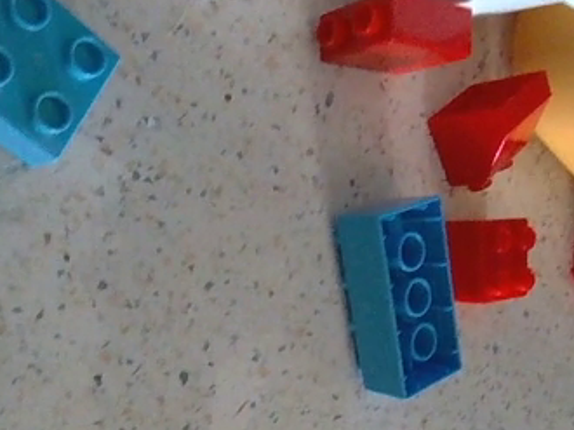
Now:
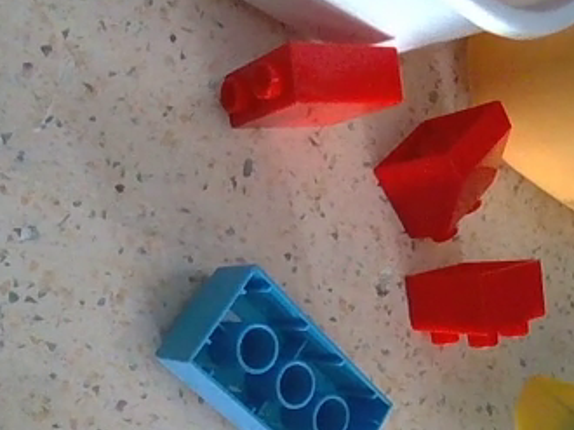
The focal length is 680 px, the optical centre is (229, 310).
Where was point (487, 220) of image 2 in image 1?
[512, 182]
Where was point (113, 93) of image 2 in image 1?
[232, 13]
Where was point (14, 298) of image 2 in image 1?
[137, 177]
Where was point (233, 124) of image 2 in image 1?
[323, 58]
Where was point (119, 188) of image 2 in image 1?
[227, 98]
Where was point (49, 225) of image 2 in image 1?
[170, 119]
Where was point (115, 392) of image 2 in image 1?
[205, 274]
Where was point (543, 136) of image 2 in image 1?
[572, 111]
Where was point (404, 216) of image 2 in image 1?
[447, 165]
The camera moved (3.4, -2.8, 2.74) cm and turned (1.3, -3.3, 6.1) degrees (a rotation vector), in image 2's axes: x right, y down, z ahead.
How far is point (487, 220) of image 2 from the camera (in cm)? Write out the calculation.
In image 1: (512, 182)
Lens distortion: small
Corrected for the turn = (512, 182) rotated by (-1.3, 3.3, -6.1) degrees = (543, 163)
Parallax in y = 163 - 220 = -57 px
Pixels from centre = 163 - 310 = -147 px
Depth = (focal length * move down - pixels from centre * move ahead) / parallax = (680 * (-2.8) - (-147) * 2.74) / (-57) = (-1904 - (-402.78)) / (-57) = -1501.22 / (-57) = 26.3 cm
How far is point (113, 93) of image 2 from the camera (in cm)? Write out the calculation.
In image 1: (232, 13)
Lens distortion: small
Corrected for the turn = (232, 13) rotated by (-1.3, 3.3, -6.1) degrees = (240, 30)
Parallax in x = 240 - 113 = 127 px
Pixels from centre = 240 - 229 = 11 px
Depth = (focal length * move right - pixels from centre * move ahead) / parallax = (680 * 3.4 - 11 * 2.74) / 127 = (2312 - 30.14) / 127 = 2281.86 / 127 = 18.0 cm
